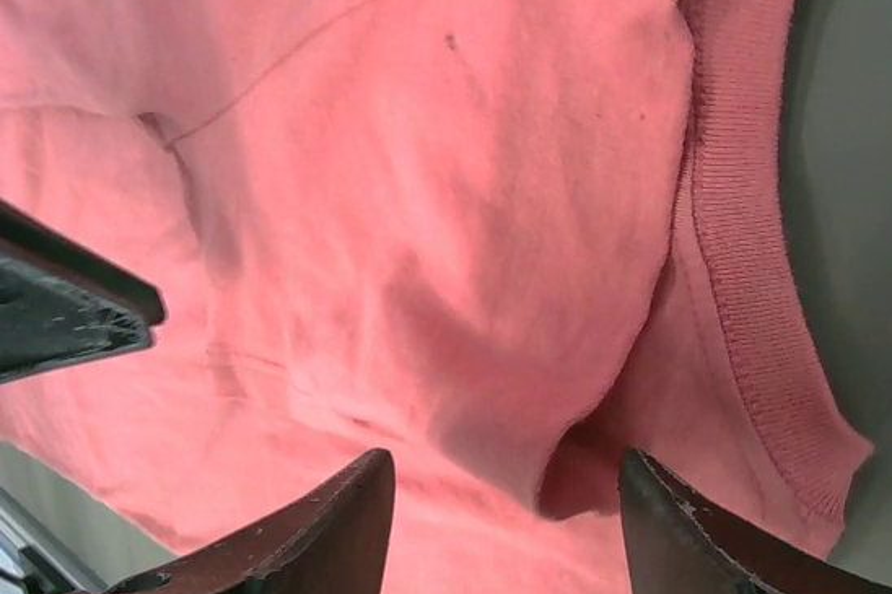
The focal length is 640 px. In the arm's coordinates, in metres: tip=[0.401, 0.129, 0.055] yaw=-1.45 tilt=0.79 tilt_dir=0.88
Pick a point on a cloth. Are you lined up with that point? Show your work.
Cloth: pixel (407, 217)
Where the gripper would land if it went straight down: (513, 459)
Offset right in the image: about -0.060 m
Offset up in the image: about 0.051 m
Image right, in the arm's axes = (cos(yaw), sin(yaw)) = (cos(-1.45), sin(-1.45)) = (0.121, -0.993)
Image up, in the arm's axes = (-sin(yaw), cos(yaw)) = (0.993, 0.121)
Move = offset right * image right + offset up * image up = -0.060 * (0.121, -0.993) + 0.051 * (0.993, 0.121) = (0.043, 0.066) m
Goal = tip + move = (0.401, 0.129) + (0.043, 0.066) = (0.444, 0.195) m
Length of the move = sqrt(0.043^2 + 0.066^2) = 0.079 m
Lined up (within 0.02 m)? 0.079 >= 0.02, so no
